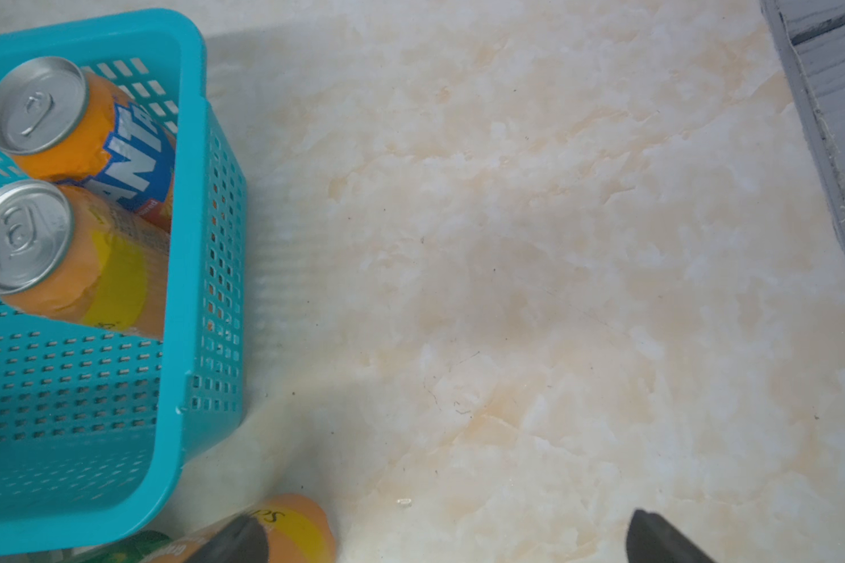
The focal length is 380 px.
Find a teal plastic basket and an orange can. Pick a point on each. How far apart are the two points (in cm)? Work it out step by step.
Teal plastic basket: pixel (63, 417), depth ≈ 27.9 cm
Orange can: pixel (67, 257), depth ≈ 17.8 cm
Offset across the image ≈ 14.3 cm
Depth offset = 27.9 - 17.8 = 10.1 cm
Total distance = √(offset across the image² + depth offset²) = √(14.3² + 10.1²) = 17.5 cm
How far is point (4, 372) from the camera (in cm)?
28.9
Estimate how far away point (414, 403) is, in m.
0.261
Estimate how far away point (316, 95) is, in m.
0.321
